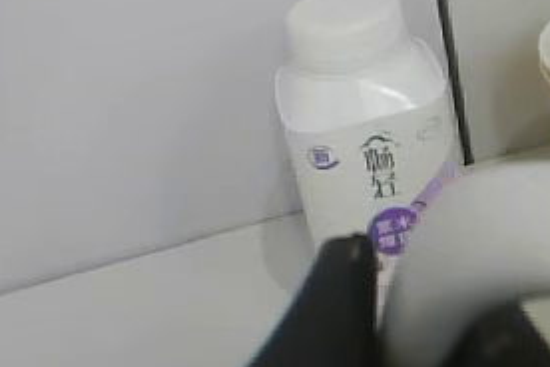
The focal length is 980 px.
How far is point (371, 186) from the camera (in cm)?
32.8
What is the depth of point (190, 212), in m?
0.424
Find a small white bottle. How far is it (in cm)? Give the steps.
Location: (363, 92)
Edge pixels: (291, 160), (453, 119)
Size in the image = √((453 - 291)² + (160 - 119)²) = 167 px
True size ≈ 5.6 cm
Depth = focal length × true size / size in the image = 980 × 5.6 / 167 = 32.9 cm
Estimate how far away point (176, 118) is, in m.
0.404
